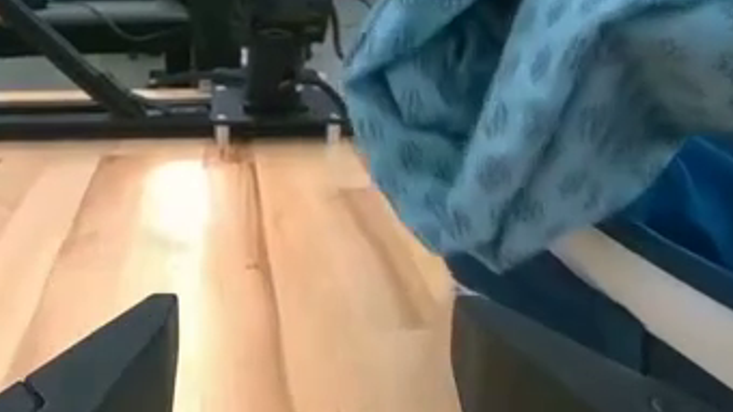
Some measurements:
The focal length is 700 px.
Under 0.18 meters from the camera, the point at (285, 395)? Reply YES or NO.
NO
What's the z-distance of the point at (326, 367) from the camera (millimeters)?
The camera is 357 millimeters from the point at (326, 367).
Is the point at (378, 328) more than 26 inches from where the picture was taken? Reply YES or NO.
NO
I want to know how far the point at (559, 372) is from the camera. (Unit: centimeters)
Somewhere near 8.0 centimeters.
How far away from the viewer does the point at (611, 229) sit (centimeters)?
About 22.7 centimeters.
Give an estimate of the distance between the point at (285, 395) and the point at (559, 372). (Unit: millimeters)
My estimate is 269 millimeters.
